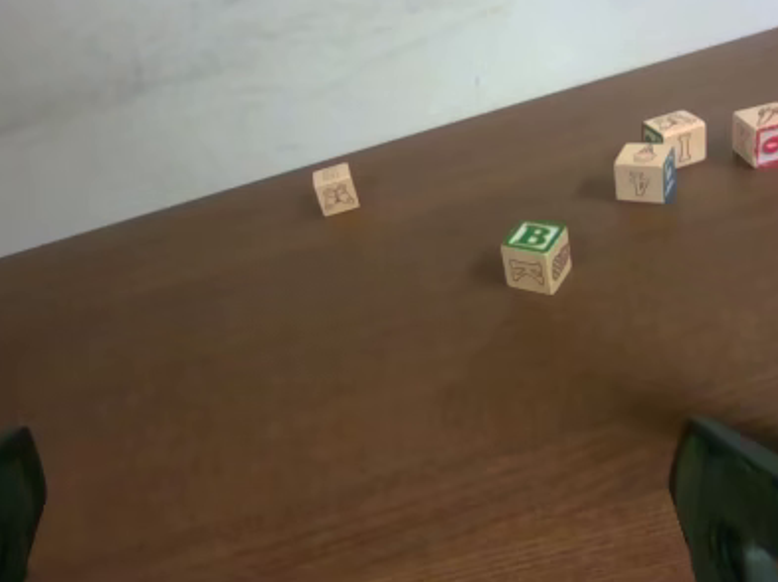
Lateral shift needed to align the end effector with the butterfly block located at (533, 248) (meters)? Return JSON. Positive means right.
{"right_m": 0.099}
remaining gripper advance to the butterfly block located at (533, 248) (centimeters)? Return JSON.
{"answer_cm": 25.8}
